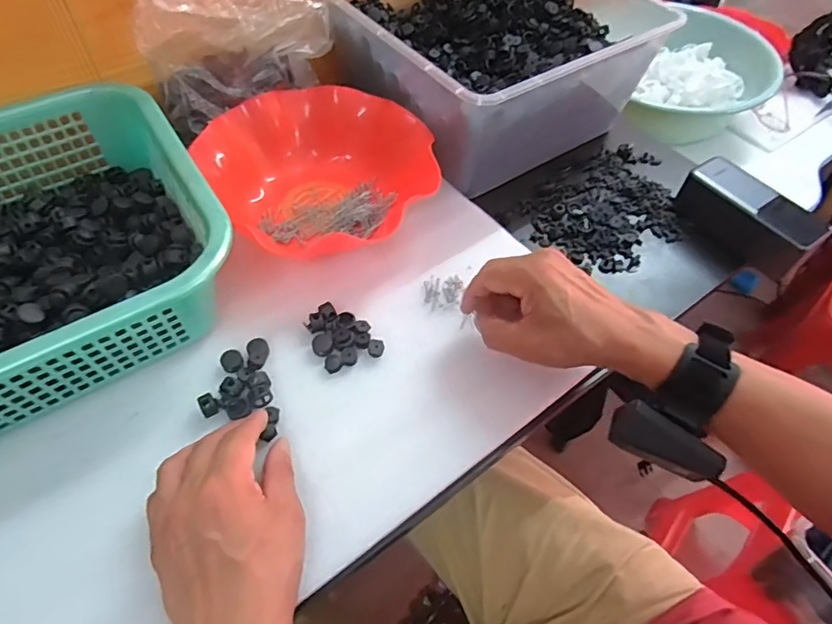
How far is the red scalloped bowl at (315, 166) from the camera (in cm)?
53.2
